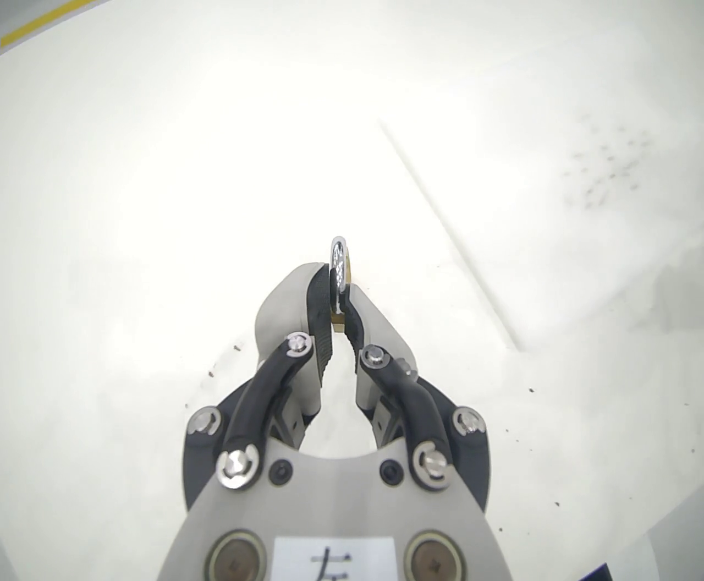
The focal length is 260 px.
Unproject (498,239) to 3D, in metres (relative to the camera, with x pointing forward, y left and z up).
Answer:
(0.186, -0.112, 0.037)

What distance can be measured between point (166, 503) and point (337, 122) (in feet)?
0.953

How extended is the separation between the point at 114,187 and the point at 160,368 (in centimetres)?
13.6

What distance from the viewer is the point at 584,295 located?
0.602ft

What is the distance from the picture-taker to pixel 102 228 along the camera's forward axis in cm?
17.9

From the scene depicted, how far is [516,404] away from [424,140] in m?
0.200

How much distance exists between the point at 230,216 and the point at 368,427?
0.564 ft

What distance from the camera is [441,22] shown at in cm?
20.6

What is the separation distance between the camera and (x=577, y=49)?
20.7cm

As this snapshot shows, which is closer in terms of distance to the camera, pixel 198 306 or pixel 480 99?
pixel 198 306

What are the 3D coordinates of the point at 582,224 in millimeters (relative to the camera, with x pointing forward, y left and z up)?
(188, -181, 49)

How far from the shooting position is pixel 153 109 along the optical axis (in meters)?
0.190

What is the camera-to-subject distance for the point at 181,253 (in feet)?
0.588

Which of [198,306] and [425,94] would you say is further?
[425,94]

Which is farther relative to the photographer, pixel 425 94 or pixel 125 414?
pixel 425 94

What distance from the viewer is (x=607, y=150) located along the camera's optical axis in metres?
0.196

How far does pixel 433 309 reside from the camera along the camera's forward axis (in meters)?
0.180

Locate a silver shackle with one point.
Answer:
(340,263)
